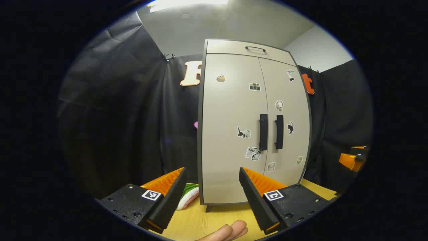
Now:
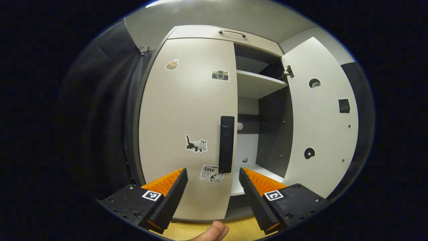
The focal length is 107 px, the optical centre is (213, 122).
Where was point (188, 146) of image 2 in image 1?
[238, 134]
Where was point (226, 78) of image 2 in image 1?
[258, 89]
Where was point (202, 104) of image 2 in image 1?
[246, 107]
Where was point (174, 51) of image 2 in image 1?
[217, 65]
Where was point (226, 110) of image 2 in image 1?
[262, 111]
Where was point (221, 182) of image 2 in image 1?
[259, 160]
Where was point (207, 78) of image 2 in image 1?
[246, 89]
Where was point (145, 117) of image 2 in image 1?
[207, 116]
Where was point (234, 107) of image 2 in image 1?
[266, 109]
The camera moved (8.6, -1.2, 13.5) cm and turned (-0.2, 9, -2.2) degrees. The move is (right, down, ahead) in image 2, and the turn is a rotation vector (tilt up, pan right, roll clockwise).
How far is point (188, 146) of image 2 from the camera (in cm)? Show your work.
Same point in image 1: (238, 134)
Lens distortion: too large to triangulate
Depth ≈ 23.4 cm
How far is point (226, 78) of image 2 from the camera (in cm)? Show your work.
Same point in image 1: (258, 89)
Lens distortion: too large to triangulate
Depth ≈ 25.9 cm
